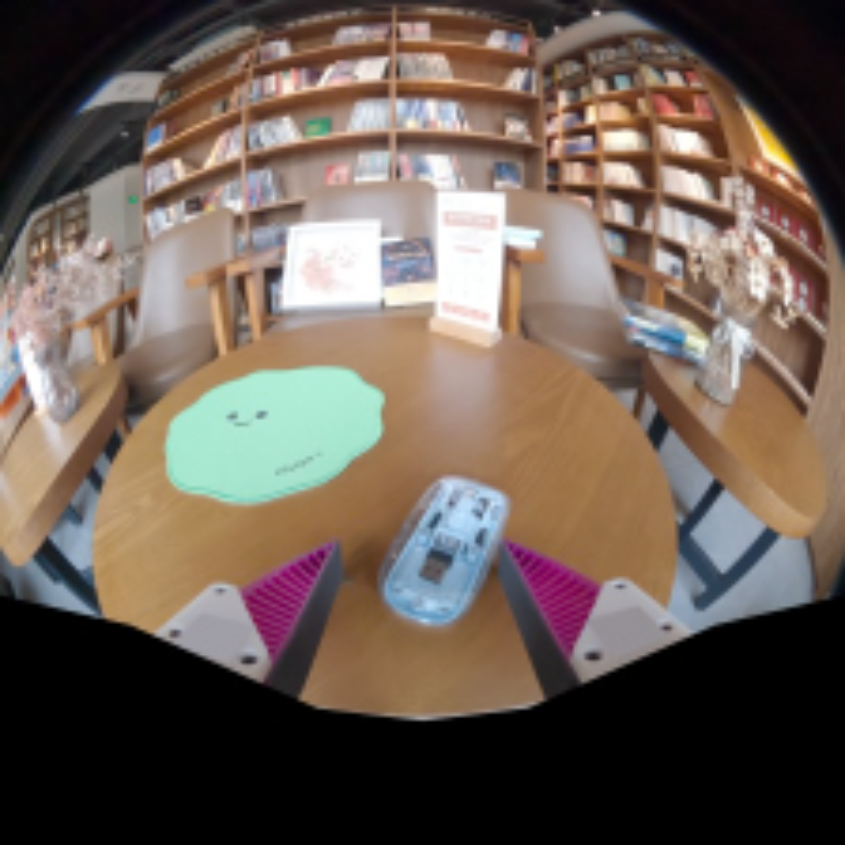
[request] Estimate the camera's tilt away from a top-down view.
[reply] approx. 51°
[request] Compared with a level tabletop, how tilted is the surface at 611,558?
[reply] approx. 0°
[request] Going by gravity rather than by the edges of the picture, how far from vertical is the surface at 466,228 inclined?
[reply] approx. 1°
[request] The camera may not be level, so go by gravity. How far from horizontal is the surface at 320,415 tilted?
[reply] approx. 1°
